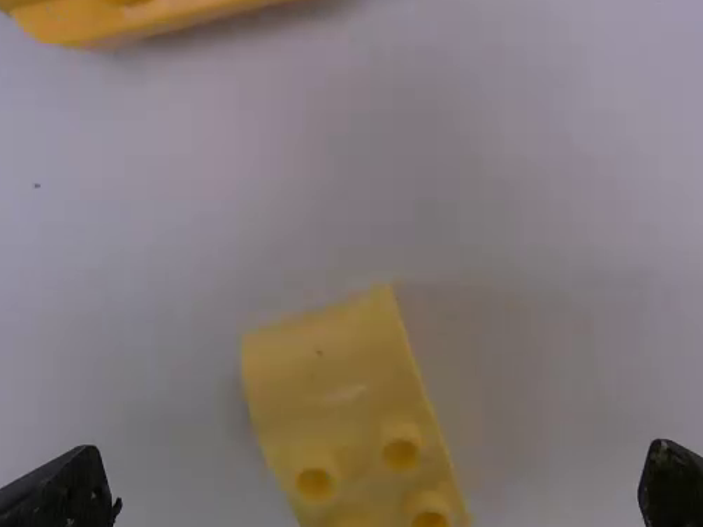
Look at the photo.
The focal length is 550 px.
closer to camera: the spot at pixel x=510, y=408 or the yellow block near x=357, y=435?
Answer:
The yellow block near x=357, y=435
